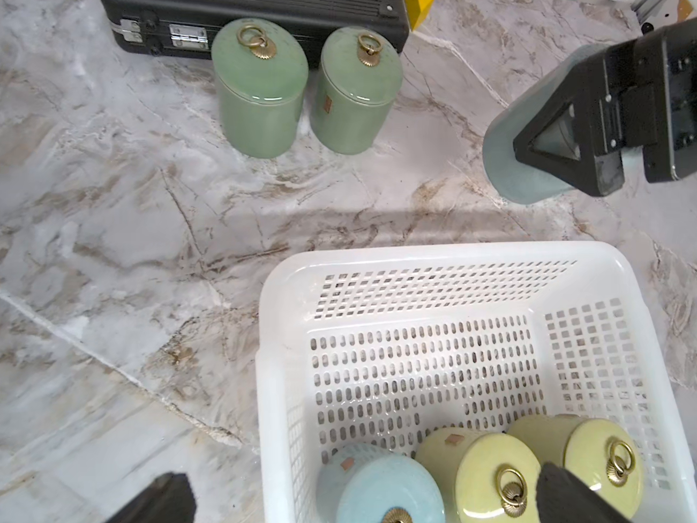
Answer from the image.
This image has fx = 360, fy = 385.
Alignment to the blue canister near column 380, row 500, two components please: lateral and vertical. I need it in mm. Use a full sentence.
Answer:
Centering the claw on the blue canister near column 380, row 500 means moving it 10 mm right and 139 mm down.
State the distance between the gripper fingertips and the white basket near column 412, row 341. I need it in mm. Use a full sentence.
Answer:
The separation between the fingertips and the white basket measures 279 mm.
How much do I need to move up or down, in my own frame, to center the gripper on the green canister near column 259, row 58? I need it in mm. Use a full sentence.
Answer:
Seen from the wrist camera, the green canister near column 259, row 58 sits off the gripper axis vertically, at 109 mm up.
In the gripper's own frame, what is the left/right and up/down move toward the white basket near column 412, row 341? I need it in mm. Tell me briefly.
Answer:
You'd move 48 mm right and 129 mm down.
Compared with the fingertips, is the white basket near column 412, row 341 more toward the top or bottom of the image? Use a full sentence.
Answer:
The white basket near column 412, row 341 is nearer the top of the image than the fingertips.
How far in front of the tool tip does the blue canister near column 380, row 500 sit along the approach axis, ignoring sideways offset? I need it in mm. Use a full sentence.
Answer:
The axial distance from the jaws to the blue canister near column 380, row 500 is 91 mm.
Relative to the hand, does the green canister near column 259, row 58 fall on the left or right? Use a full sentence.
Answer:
Relative to the end effector, the green canister near column 259, row 58 falls on the left.
